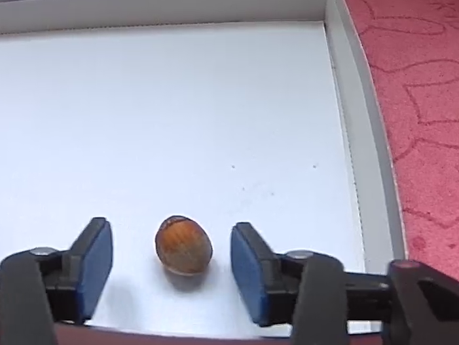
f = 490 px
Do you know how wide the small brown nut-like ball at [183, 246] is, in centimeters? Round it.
approx. 2 cm

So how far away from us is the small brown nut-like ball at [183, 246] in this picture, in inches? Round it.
approx. 7 in

